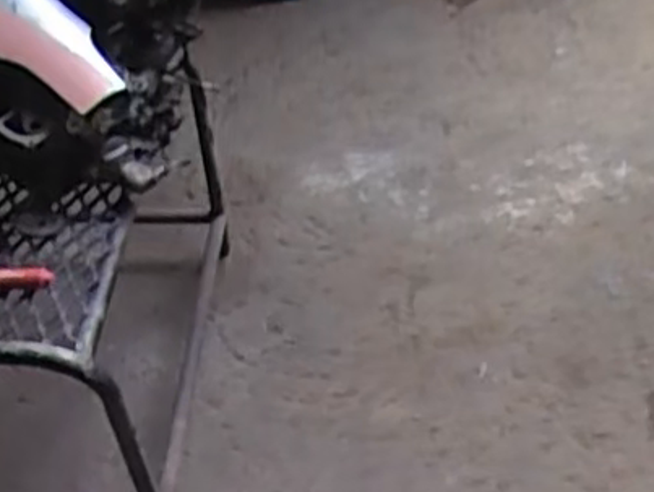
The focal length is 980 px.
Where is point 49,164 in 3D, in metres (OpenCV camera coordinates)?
(-0.365, -0.107, 1.271)

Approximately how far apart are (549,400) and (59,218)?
838 mm

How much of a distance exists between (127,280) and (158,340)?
0.194 metres

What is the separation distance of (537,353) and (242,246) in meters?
0.574

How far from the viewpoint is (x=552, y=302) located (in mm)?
1748

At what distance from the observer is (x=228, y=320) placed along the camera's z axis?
1.742 m

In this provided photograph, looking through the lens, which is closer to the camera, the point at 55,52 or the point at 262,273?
the point at 55,52

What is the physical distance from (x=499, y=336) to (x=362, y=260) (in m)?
0.297

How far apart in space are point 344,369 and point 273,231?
0.344m

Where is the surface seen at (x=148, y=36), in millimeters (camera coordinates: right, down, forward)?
(-240, -281, 1297)

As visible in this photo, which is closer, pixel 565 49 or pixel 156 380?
pixel 156 380

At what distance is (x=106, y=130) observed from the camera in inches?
47.45

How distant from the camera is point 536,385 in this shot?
1627 millimetres

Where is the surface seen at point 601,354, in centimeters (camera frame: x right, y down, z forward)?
(45.3, 17.9, 165.8)

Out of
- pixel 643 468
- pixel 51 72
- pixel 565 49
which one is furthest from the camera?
pixel 565 49

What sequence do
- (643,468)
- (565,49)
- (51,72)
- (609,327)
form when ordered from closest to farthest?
(51,72) < (643,468) < (609,327) < (565,49)

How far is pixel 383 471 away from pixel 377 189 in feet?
2.163

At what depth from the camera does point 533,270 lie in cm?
179.5

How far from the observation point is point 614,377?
1626mm

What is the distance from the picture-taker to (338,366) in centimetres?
167.1

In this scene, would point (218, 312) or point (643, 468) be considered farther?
point (218, 312)

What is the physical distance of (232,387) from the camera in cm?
164.8

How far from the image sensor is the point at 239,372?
1655 millimetres
